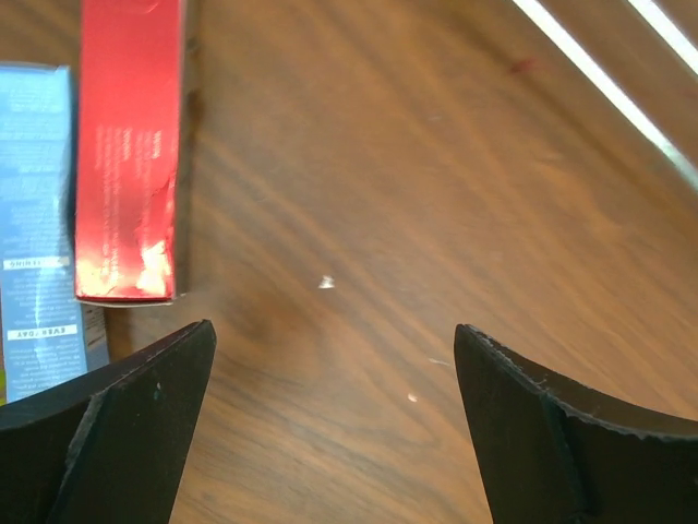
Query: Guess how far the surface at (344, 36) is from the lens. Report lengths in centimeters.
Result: Around 25.1 centimeters.
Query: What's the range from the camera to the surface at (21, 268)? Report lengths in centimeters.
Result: Close to 18.1 centimeters.
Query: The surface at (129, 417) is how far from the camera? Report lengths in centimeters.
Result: The depth is 9.2 centimeters.
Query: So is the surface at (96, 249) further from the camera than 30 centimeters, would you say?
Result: no
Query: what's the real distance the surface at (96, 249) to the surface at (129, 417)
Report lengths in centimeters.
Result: Just about 12.0 centimeters.
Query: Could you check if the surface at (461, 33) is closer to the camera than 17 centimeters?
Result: no
